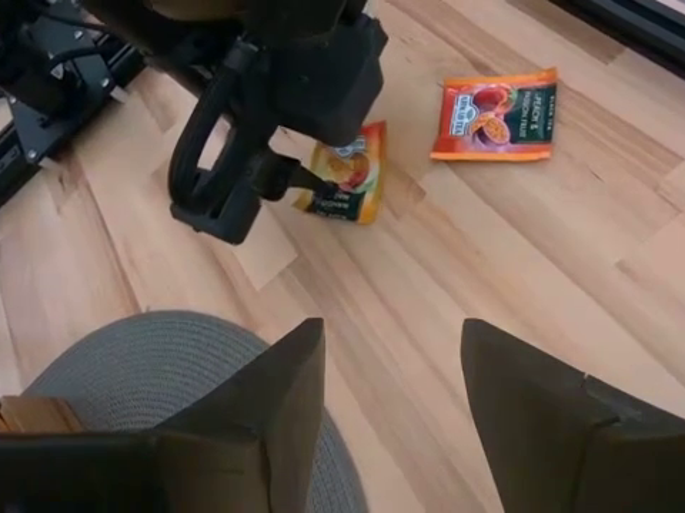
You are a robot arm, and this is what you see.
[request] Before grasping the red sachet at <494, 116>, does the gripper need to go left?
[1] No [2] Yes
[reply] 1
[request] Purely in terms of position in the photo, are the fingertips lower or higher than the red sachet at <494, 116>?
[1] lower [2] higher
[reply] 1
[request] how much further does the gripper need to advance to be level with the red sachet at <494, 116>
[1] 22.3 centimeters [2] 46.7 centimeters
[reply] 1
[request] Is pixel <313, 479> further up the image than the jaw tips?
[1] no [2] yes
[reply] 1
